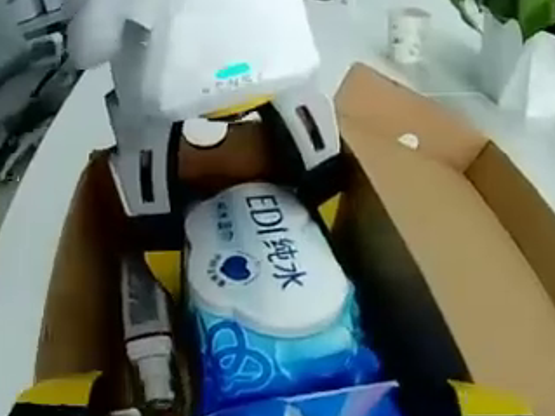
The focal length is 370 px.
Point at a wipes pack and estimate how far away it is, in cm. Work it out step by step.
Location: (268, 289)
Edges: (188, 304), (346, 275)
Apparent span = sqrt((346 - 188)**2 + (304 - 275)**2) = 161 px
Physical span ~ 7.4 cm
Distance from the camera = focal length * physical span / apparent span = 370 * 7.4 / 161 = 17.0 cm
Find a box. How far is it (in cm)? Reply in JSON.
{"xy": [454, 307], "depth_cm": 12.9}
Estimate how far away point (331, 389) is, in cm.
14.3
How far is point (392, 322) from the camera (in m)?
0.152
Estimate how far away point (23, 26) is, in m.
1.511
